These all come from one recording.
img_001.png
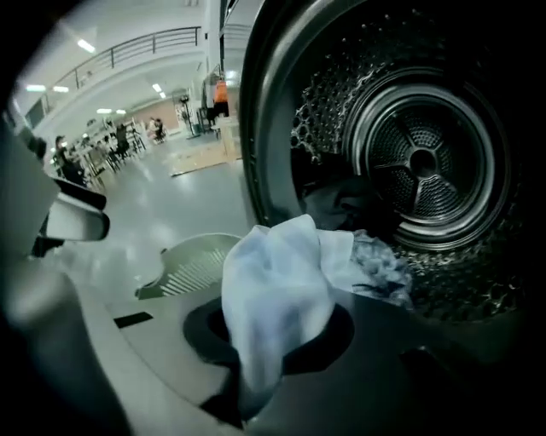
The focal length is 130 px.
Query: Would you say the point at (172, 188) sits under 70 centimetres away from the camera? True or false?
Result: false
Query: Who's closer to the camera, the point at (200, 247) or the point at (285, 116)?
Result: the point at (285, 116)
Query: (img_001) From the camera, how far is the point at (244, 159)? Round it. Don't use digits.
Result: twenty-one centimetres
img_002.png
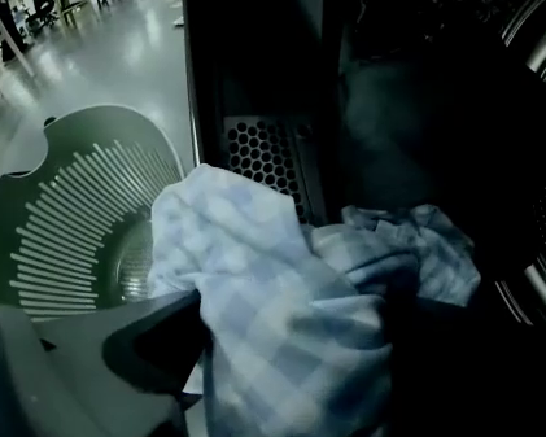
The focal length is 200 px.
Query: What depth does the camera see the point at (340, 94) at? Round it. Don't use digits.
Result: twelve centimetres
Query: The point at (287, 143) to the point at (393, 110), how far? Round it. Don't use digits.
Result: eight centimetres
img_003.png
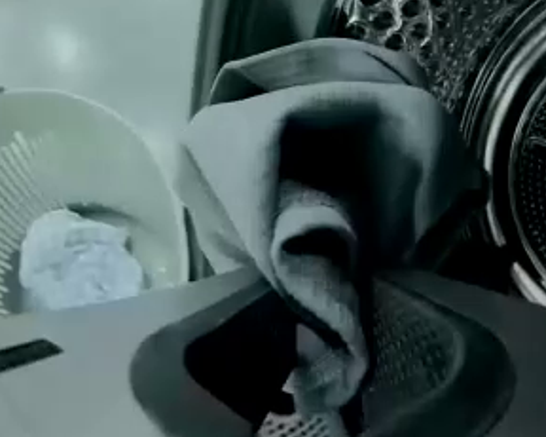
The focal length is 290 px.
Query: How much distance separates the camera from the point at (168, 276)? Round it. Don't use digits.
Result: fifty-one centimetres
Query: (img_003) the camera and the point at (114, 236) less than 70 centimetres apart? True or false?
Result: true
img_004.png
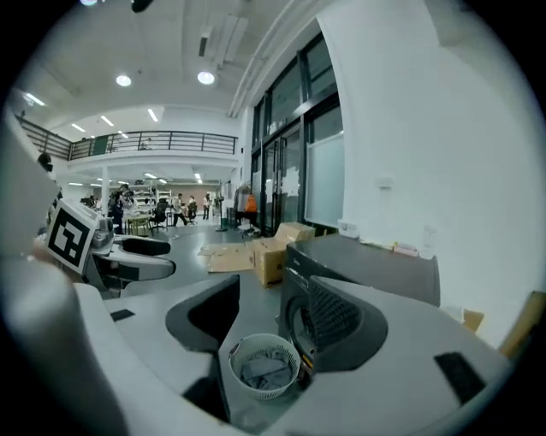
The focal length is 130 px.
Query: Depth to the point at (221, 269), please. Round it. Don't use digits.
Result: one hundred seventy-six centimetres
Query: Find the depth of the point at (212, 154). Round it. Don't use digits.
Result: four hundred five centimetres
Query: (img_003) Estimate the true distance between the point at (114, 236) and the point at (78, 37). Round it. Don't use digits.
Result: sixty-two centimetres
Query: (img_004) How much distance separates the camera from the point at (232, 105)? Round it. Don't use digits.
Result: three hundred seventy-one centimetres
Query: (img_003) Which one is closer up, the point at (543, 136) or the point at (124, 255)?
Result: the point at (543, 136)
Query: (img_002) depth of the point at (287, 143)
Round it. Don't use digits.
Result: eleven centimetres
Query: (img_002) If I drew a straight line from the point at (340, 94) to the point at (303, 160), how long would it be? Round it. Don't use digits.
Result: six centimetres
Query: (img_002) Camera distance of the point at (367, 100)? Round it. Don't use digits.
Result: eleven centimetres
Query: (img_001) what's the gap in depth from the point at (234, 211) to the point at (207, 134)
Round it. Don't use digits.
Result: two hundred three centimetres
